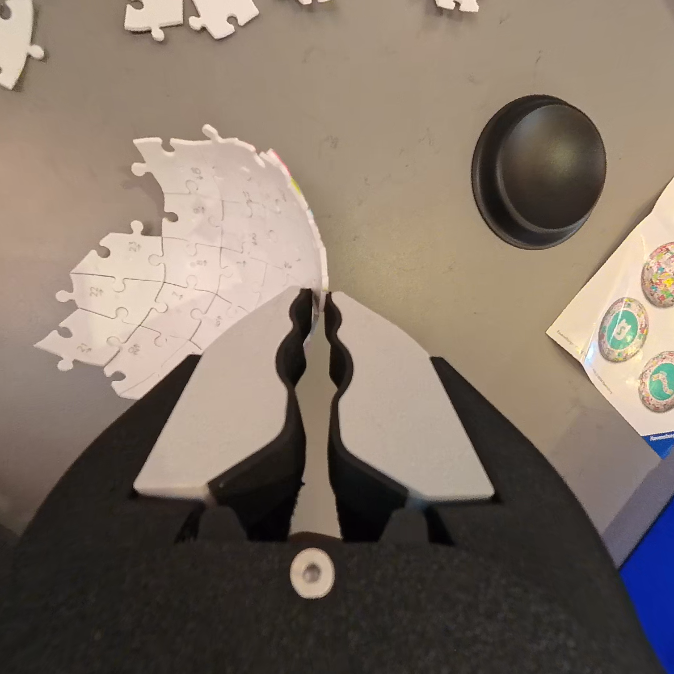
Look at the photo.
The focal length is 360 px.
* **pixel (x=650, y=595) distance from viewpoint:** 0.27 m.
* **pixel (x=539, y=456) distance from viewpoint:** 0.07 m.
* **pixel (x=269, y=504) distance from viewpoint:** 0.07 m.
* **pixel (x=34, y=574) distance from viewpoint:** 0.05 m.
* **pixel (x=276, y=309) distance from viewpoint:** 0.11 m.
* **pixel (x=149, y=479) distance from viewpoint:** 0.06 m.
